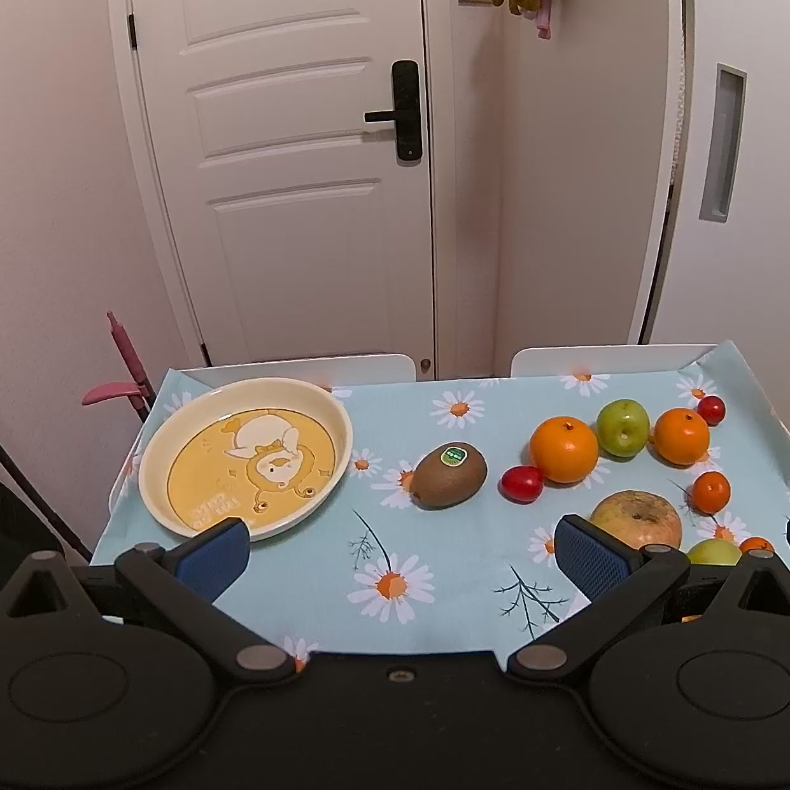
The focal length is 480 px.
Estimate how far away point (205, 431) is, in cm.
46.3
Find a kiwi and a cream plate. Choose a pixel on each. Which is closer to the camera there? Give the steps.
Kiwi: pixel (450, 475), depth ~ 37.4 cm
Cream plate: pixel (245, 459), depth ~ 43.4 cm
Comparison: 37.4 < 43.4
Closer to the camera: kiwi
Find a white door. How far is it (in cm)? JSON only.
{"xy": [305, 163], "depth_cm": 112.5}
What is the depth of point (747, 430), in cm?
42.0
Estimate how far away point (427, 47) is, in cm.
92.2
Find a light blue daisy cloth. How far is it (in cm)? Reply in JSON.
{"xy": [407, 584], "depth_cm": 33.7}
